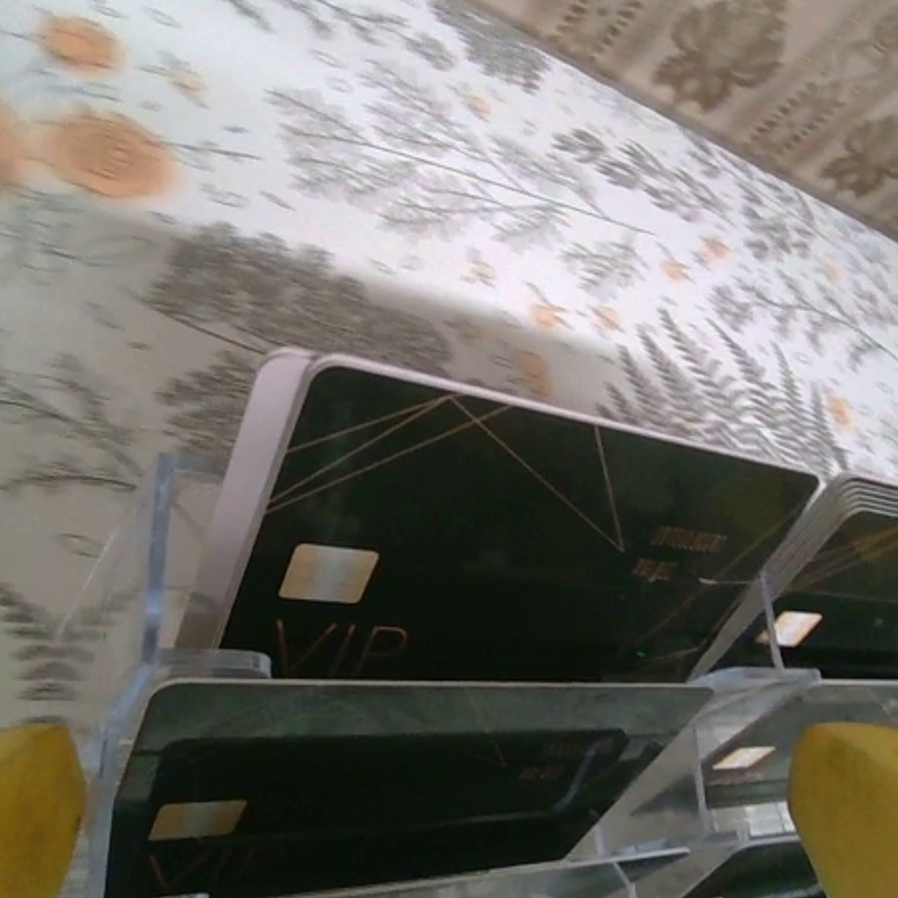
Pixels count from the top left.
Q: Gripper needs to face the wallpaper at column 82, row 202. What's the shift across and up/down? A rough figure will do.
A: 10 centimetres to the left / 5 centimetres up
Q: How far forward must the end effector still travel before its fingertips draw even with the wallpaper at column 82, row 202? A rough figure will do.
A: 14 centimetres
